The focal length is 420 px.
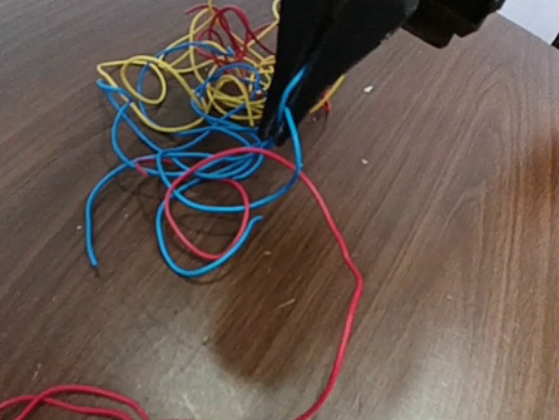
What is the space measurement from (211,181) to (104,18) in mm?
192

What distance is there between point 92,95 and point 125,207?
0.091 m

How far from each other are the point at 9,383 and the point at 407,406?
158mm

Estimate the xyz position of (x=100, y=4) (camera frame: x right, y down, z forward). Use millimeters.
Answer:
(-152, -172, 307)

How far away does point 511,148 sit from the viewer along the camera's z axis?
0.279 m

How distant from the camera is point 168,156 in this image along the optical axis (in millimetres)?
211

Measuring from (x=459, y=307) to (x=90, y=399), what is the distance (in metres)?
0.166

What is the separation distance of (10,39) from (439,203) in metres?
0.324

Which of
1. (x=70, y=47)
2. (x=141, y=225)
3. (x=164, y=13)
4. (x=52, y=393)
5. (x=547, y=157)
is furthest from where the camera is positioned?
(x=164, y=13)

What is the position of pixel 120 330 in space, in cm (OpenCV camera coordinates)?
(-6.3, 4.6, 15.3)

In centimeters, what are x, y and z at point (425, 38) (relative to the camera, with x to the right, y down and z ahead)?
(6.3, -7.7, 16.9)

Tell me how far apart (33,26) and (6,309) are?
0.777 feet

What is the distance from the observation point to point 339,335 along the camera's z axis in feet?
0.550

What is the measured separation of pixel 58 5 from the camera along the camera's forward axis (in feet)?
0.983

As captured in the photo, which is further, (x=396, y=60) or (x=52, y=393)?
(x=396, y=60)

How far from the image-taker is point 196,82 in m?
0.255

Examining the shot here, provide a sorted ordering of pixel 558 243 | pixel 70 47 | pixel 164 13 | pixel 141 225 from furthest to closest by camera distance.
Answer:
1. pixel 164 13
2. pixel 70 47
3. pixel 558 243
4. pixel 141 225

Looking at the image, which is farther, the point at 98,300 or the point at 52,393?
the point at 98,300

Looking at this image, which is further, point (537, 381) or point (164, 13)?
point (164, 13)

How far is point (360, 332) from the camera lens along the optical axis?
6.68 inches

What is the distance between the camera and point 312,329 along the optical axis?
0.551 ft

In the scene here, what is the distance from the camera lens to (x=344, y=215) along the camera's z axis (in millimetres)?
209

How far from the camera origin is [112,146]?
0.693ft
